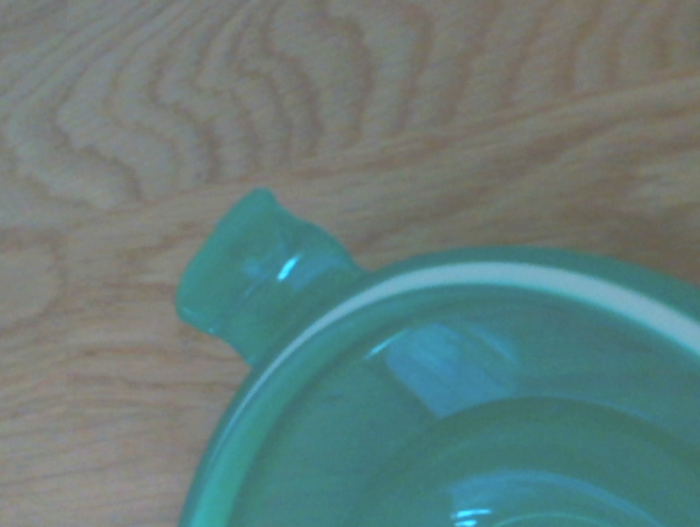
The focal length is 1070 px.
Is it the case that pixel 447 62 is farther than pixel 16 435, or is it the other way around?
pixel 16 435

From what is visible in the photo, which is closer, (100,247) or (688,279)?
(688,279)

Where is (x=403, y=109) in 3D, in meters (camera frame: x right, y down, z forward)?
(0.010, -0.030, 0.211)

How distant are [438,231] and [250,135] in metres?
0.06

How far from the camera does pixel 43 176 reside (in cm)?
28.9

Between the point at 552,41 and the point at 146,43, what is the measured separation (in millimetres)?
115

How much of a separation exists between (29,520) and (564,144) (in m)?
0.18

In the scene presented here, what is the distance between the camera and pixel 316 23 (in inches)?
8.95

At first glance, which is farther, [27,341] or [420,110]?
[27,341]

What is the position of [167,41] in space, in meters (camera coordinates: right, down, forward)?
(-0.044, -0.054, 0.259)

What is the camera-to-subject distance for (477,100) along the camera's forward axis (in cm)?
19.9

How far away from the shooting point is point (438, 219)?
20.4cm

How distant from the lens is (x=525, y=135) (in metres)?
0.19

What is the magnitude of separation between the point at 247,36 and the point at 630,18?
9.3 centimetres

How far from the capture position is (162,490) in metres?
0.25

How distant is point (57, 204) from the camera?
28.4 centimetres

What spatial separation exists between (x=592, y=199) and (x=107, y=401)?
0.14m

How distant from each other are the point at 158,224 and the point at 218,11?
5.2 cm

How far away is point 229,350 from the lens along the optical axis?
23.9 cm

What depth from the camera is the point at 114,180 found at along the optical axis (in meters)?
0.27

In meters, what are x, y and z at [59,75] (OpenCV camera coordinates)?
(-0.077, -0.050, 0.287)
